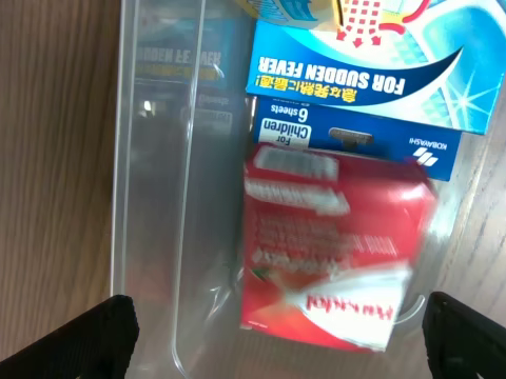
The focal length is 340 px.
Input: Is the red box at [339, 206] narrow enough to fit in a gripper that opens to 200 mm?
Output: yes
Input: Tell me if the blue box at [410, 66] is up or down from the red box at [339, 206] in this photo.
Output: up
